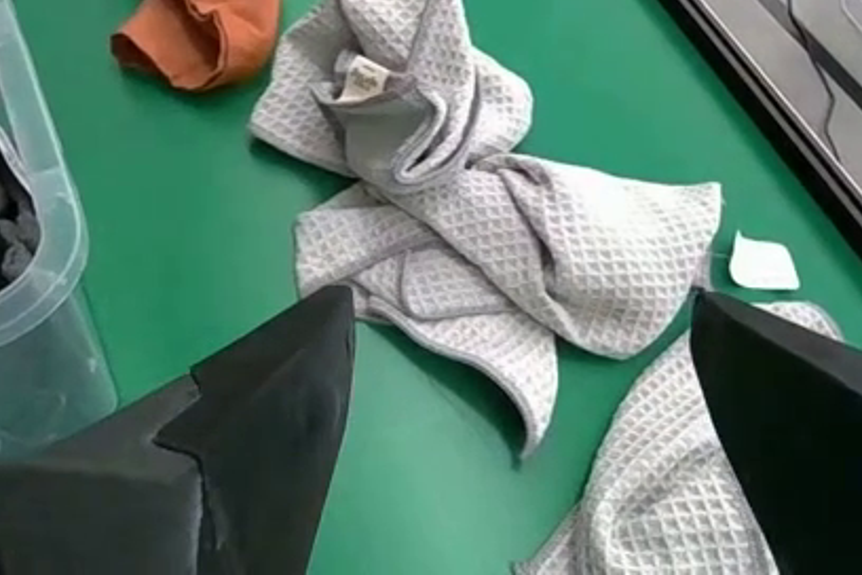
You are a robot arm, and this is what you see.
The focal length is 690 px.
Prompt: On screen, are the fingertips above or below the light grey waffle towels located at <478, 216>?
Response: below

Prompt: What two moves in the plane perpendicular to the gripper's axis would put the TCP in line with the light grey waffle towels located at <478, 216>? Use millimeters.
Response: left: 4, then down: 87

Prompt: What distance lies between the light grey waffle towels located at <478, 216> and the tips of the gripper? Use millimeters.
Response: 270

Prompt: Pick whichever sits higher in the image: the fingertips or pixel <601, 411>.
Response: the fingertips

